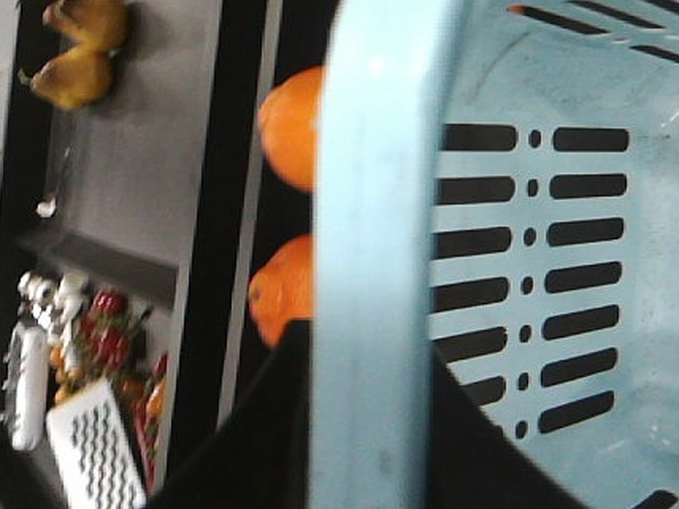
1. what is distance of the surface at x=229, y=270 to the camera
Answer in inches. Leave out the unit.
28.8
2. Nearer to camera: the surface at x=364, y=186, or the surface at x=544, y=97?
surface at x=364, y=186
3. Where along the depth axis is the surface at x=180, y=332, counting from the camera in inches? Leave out the unit.
28.3
4. Depth estimate for the surface at x=675, y=107, please. Answer in inches. Leave out the unit.
11.2
5. Quick one: the surface at x=42, y=457 or the surface at x=116, y=482, which is farther out from the camera?
surface at x=42, y=457
